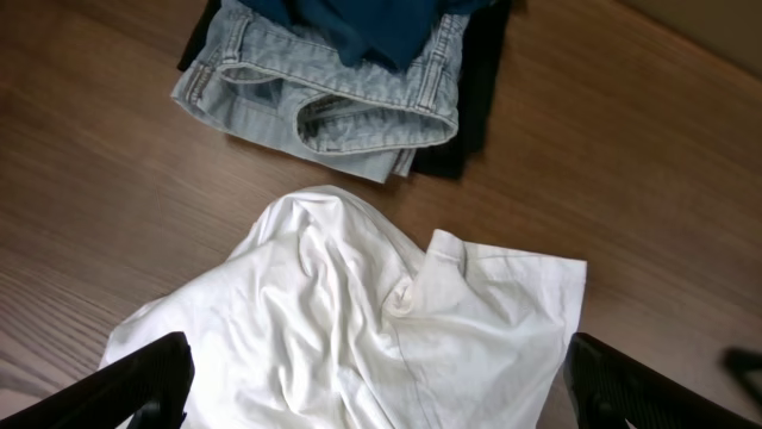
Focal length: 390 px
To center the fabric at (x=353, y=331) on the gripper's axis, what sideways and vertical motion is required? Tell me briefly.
Go 0.9 in to the left and 6.2 in down.
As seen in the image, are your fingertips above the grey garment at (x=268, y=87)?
No.
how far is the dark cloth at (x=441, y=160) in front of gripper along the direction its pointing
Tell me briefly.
10.8 in more.
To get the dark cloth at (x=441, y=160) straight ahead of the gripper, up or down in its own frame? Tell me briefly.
Go down.
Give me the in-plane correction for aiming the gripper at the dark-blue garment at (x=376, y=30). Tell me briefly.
Translate 0.1 in to the left and 2.7 in up.
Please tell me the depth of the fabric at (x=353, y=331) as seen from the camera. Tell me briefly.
Approximately 12.7 in.
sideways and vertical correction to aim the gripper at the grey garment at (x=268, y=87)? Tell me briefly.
Roughly 3.7 in to the left and 1.0 in up.
